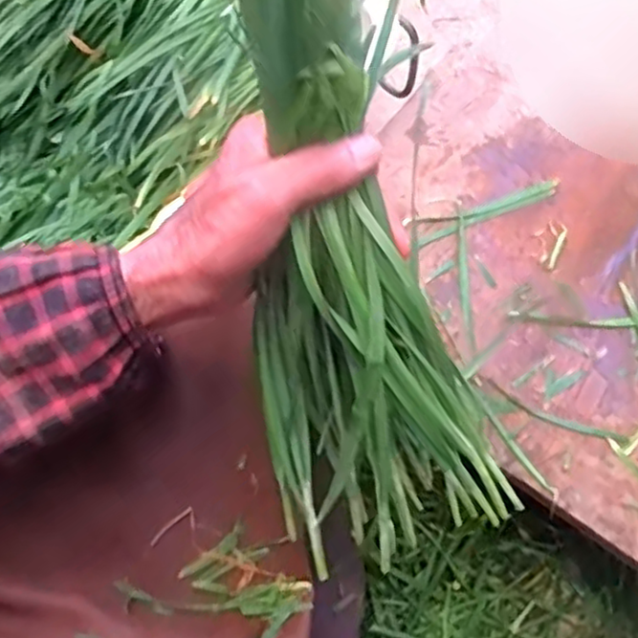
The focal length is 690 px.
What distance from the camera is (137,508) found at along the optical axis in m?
0.47

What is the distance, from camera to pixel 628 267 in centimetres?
61.4

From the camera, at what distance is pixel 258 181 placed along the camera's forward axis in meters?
0.32

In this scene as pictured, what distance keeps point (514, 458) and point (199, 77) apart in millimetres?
454

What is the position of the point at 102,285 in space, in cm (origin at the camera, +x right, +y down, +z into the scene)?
(-10.3, -1.7, 33.5)

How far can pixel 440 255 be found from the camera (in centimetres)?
62.9

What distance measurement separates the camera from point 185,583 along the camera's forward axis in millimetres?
485

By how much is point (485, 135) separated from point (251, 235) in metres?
0.42

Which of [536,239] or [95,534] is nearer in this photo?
[95,534]

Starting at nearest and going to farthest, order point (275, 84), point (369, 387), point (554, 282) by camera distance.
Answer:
point (275, 84), point (369, 387), point (554, 282)

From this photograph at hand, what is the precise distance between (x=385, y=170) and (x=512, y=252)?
145 millimetres

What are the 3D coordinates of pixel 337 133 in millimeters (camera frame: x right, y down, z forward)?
(9, -93, 334)

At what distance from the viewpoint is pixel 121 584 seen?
46.3 centimetres

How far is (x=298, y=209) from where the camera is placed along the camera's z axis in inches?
13.12

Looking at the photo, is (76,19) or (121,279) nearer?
(121,279)

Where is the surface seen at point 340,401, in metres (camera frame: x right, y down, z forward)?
(0.012, 0.044, 0.386)

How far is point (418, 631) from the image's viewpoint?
0.75m

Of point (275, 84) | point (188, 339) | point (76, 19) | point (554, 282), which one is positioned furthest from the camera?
point (76, 19)

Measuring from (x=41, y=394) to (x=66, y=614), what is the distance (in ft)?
0.50

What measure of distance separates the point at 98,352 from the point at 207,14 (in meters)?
0.45

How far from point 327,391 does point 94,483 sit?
0.582 ft

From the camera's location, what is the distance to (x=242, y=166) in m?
0.33

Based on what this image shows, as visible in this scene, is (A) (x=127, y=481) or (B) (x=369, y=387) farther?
(A) (x=127, y=481)
